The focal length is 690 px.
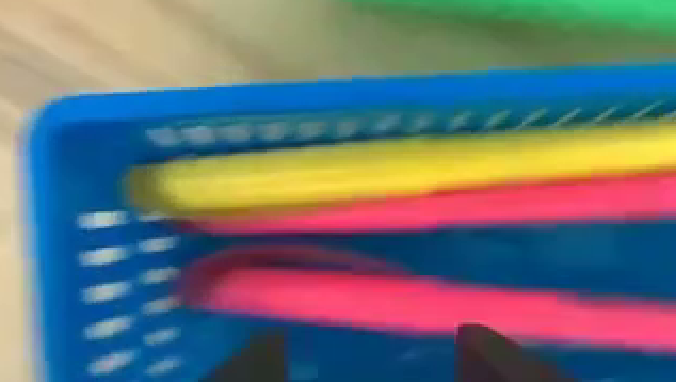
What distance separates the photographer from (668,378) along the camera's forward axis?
172 millimetres

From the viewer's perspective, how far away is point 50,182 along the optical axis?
11.6 centimetres

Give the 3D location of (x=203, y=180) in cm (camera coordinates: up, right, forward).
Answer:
(0.2, -2.7, 13.9)

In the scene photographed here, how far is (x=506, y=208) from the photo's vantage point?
139 mm

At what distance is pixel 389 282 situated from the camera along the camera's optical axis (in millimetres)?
151

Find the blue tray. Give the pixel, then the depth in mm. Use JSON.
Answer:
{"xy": [62, 233], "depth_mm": 118}

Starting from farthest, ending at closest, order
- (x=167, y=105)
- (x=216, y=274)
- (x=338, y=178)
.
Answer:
(x=216, y=274)
(x=338, y=178)
(x=167, y=105)

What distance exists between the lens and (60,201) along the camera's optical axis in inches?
4.65

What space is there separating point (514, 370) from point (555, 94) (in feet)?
0.167

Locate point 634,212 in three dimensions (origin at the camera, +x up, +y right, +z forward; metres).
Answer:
(-0.004, 0.057, 0.135)

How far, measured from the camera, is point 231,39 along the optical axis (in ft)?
0.566

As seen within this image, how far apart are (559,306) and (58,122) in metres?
0.101

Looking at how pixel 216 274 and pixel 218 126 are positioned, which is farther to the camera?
pixel 216 274

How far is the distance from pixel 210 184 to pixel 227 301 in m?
0.033

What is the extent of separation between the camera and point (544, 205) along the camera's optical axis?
138 millimetres

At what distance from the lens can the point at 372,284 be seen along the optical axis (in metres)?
0.151

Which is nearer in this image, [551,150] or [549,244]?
[551,150]

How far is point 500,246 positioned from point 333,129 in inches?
2.49
